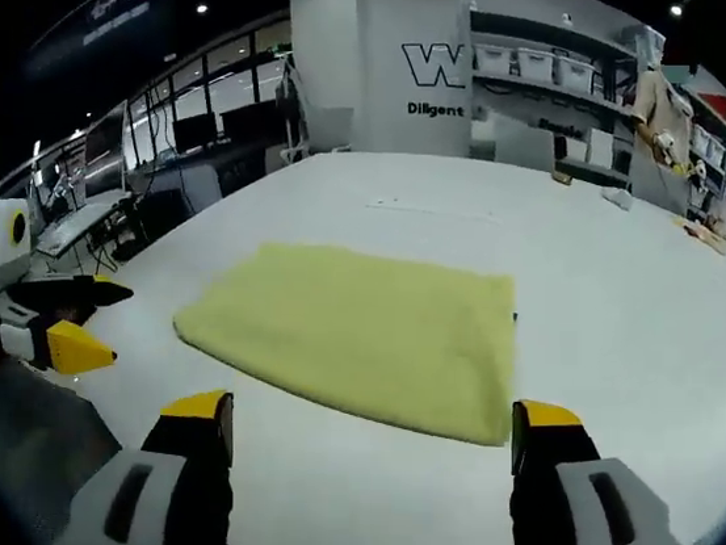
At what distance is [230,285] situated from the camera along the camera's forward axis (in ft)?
1.16

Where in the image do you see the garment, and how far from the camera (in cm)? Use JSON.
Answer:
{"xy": [363, 334], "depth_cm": 27.1}

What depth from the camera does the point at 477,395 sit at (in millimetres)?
201

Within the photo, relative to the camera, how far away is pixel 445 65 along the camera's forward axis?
1.95 m

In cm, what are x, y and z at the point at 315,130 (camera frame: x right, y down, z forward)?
(-42.6, -127.9, 224.5)

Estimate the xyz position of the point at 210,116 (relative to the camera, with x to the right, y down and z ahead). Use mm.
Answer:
(-1650, -1699, 2323)

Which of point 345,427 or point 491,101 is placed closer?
point 345,427

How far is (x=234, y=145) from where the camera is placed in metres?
2.19

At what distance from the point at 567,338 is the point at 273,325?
32.5 centimetres

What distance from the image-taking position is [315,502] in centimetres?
13.9

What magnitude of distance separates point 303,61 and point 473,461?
9.654 feet

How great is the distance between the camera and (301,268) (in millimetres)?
375

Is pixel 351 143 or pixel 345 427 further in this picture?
pixel 351 143

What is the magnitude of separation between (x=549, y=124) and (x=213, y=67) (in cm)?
449.0

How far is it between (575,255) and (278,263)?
48.2 cm

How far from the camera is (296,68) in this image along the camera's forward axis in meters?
2.05

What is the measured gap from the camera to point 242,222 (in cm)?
55.0

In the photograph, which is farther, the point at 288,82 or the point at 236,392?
the point at 288,82
